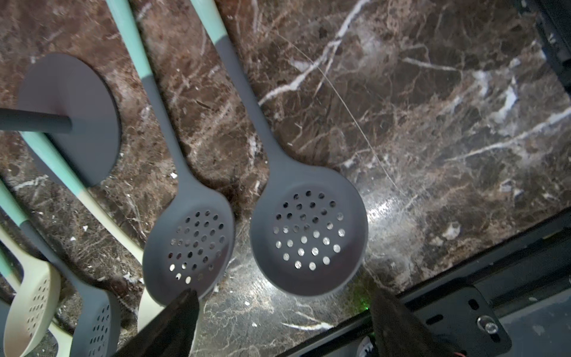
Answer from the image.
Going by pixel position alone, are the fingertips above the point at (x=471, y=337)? Yes
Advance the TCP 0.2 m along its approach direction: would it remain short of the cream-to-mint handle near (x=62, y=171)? No
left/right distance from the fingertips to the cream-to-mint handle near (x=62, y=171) 10.0 in to the left
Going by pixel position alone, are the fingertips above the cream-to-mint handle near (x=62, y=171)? No
